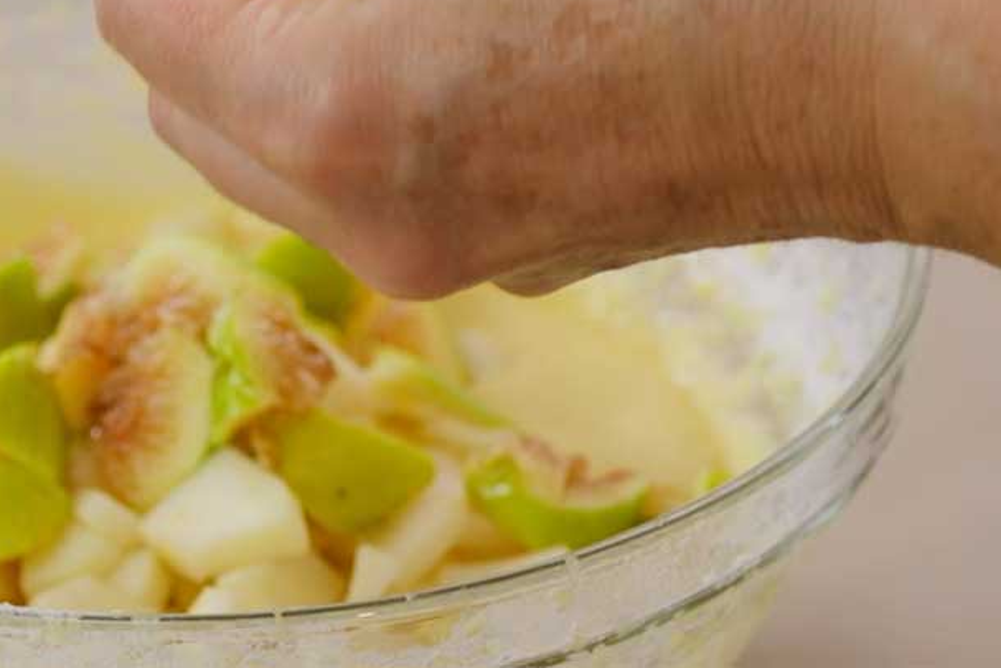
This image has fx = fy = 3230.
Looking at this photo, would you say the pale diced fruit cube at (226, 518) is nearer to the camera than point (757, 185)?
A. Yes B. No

B

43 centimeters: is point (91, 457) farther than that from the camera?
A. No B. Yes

B

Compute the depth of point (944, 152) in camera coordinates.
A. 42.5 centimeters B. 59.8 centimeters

A

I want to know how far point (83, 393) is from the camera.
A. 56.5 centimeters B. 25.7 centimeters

A

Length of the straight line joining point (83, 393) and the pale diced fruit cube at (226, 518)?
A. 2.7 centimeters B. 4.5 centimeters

B

